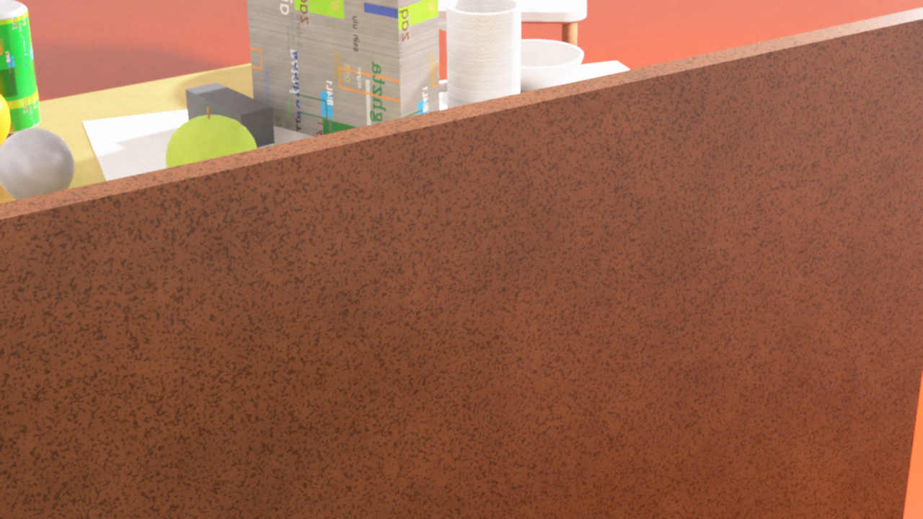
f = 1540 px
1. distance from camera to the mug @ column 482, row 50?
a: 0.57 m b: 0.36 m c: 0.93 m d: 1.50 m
d
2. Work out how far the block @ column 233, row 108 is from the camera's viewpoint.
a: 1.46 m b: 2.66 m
a
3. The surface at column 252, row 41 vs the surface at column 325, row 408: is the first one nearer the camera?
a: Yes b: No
b
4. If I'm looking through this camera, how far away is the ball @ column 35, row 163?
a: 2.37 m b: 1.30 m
b
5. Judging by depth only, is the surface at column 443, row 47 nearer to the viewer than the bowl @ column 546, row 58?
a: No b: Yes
a
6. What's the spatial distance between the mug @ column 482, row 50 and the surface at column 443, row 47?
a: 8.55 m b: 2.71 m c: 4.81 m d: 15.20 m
b
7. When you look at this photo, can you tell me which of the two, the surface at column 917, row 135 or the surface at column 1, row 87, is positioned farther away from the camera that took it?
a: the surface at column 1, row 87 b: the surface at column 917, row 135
a
